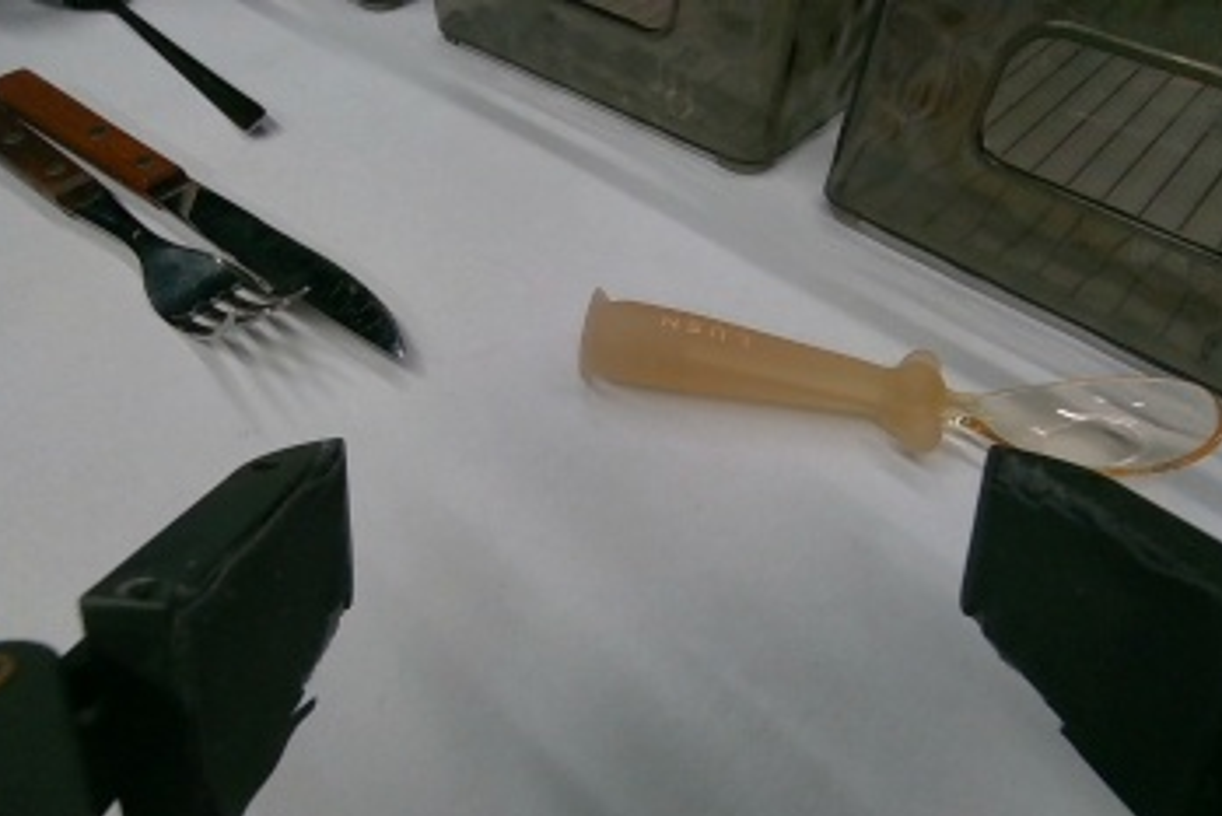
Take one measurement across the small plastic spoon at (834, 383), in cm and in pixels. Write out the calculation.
Real span ≈ 13.8 cm
Edges: (581, 345), (1218, 441)
Span in pixels = √((1218 − 581)² + (441 − 345)²) = 644 px
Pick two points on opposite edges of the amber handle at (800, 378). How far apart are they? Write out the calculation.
Real span ≈ 8.0 cm
Edges: (582, 339), (943, 405)
Span in pixels = √((943 − 582)² + (405 − 339)²) = 367 px
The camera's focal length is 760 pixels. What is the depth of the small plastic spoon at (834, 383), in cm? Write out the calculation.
Distance from the camera = focal length × real span / span in pixels = 760 × 13.8 / 644 = 16.3 cm
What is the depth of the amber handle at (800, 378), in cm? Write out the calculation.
Distance from the camera = focal length × real span / span in pixels = 760 × 8.0 / 367 = 16.6 cm
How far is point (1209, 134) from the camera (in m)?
0.23
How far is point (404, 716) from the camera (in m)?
0.13
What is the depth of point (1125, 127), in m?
0.24
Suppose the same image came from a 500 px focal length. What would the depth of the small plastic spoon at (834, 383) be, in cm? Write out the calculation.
Distance from the camera = focal length × real span / span in pixels = 500 × 13.8 / 644 = 10.7 cm
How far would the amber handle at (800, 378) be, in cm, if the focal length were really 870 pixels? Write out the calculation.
Distance from the camera = focal length × real span / span in pixels = 870 × 8.0 / 367 = 19.0 cm
